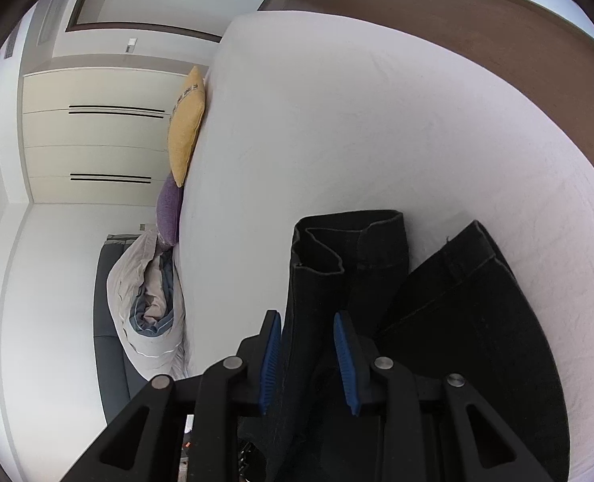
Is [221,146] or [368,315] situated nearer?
[368,315]

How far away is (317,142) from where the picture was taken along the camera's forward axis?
0.210 meters

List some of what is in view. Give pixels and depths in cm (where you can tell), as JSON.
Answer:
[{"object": "jeans", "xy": [344, 255]}, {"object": "bed sheet", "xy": [384, 135], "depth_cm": 14.8}, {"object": "yellow cushion", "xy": [186, 132], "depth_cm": 80.0}, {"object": "rolled duvet", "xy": [152, 303], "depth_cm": 93.7}, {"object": "purple cushion", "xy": [169, 212], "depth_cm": 102.9}]

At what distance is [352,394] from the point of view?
0.066m

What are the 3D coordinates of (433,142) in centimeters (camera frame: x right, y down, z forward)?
(7.8, -5.8, 11.8)

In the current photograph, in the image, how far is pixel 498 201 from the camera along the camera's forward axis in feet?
0.289

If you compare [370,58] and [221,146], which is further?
[221,146]

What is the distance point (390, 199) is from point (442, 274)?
61mm

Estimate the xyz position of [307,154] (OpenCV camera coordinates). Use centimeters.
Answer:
(0.9, -8.2, 22.2)

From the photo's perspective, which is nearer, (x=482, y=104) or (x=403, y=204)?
(x=482, y=104)

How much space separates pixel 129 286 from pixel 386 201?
1.221 meters

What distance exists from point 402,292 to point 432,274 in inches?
0.89

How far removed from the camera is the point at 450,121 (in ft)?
0.351

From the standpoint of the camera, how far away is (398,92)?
135 millimetres

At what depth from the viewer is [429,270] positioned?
109 millimetres

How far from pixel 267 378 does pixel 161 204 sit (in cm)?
117.4

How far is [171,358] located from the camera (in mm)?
986

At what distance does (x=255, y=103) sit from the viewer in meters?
0.349
